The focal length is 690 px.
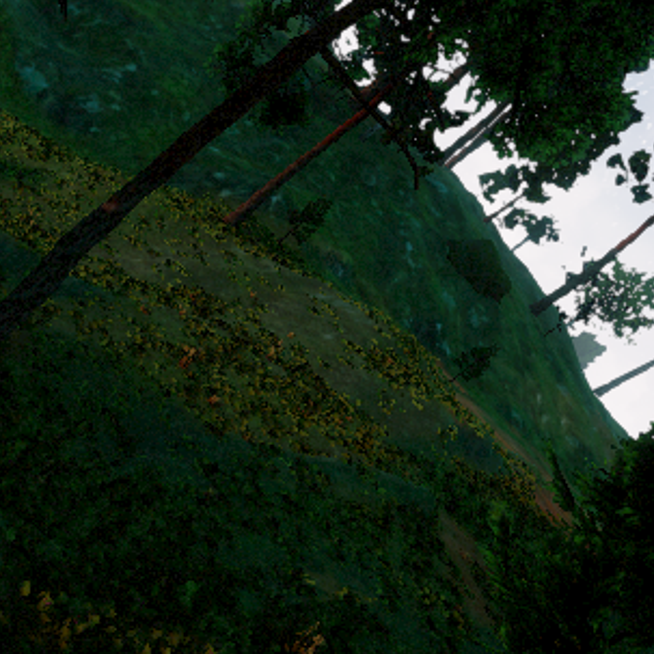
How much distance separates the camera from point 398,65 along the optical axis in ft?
202

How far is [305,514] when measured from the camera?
55.9ft

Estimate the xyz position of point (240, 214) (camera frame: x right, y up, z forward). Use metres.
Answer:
(-4.65, 5.69, 35.82)

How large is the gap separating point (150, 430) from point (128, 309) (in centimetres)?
554

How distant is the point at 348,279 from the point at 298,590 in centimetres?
3084

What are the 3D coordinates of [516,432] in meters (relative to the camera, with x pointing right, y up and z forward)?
(12.60, -7.49, 50.07)

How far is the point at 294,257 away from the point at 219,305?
34.2 feet

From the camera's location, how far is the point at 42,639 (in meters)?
8.94

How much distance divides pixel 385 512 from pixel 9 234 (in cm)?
1486

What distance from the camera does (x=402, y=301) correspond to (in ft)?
160

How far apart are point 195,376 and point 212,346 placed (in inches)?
109

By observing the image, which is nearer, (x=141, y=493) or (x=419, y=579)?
(x=141, y=493)

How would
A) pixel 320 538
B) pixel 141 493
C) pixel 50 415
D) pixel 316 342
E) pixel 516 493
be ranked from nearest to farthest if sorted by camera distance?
pixel 141 493 → pixel 50 415 → pixel 320 538 → pixel 316 342 → pixel 516 493

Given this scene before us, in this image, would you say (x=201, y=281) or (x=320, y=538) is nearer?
(x=320, y=538)

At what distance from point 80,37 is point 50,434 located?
3817 cm

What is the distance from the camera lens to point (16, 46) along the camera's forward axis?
37.2 metres

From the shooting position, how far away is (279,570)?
14992 mm

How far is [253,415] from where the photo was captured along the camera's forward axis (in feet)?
66.3

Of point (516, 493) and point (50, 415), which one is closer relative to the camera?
point (50, 415)

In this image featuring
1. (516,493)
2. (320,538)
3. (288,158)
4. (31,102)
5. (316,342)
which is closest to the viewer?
(320,538)

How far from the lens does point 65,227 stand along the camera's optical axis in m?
28.5

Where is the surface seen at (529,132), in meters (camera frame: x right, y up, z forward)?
(3.30, 3.24, 12.76)

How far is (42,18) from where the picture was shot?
4360cm
